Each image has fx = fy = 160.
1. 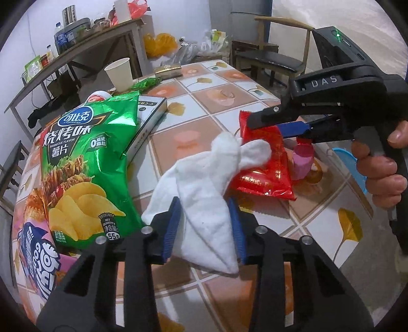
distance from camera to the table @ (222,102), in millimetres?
261 millimetres
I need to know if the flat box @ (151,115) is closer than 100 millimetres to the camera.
no
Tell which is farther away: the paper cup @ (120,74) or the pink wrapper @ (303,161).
the paper cup
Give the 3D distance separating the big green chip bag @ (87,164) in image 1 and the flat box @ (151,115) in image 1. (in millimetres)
122 millimetres
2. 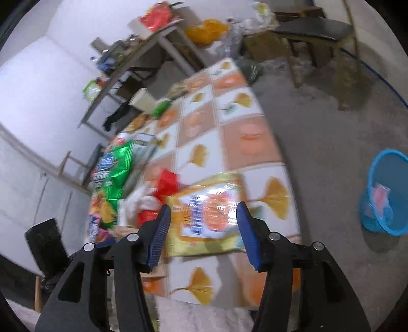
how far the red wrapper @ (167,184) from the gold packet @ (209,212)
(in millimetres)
78 millimetres
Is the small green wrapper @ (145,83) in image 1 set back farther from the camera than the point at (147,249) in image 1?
yes
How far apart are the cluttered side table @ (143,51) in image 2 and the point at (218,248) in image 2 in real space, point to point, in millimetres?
1027 millimetres
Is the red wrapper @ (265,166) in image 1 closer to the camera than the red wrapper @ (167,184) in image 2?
yes
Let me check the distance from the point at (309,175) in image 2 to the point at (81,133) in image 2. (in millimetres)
2242 millimetres
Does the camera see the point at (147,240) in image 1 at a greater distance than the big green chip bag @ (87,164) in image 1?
no
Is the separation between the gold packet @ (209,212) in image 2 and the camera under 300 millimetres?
yes
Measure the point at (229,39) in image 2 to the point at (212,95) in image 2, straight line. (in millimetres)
1126 millimetres
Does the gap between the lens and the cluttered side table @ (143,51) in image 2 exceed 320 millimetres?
yes
